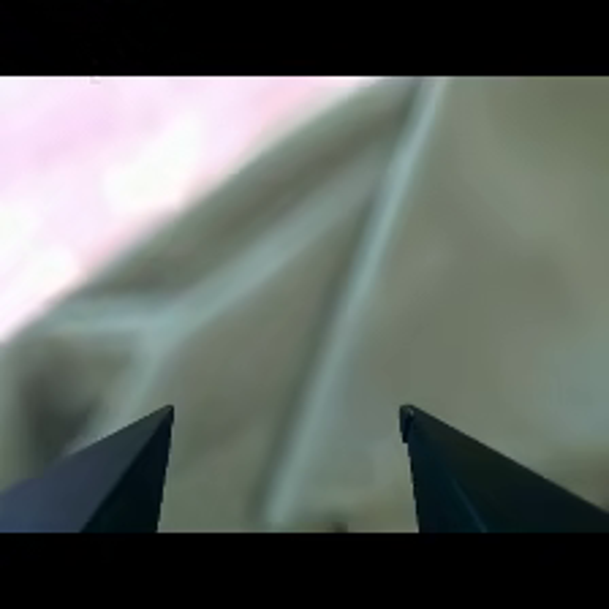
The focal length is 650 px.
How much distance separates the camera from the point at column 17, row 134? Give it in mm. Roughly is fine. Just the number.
245
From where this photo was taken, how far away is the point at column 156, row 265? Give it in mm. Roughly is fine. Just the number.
238
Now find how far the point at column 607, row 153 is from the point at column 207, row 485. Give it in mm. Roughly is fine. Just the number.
190
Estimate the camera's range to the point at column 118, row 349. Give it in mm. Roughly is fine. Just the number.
235
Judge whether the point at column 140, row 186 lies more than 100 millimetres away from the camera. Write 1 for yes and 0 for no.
1
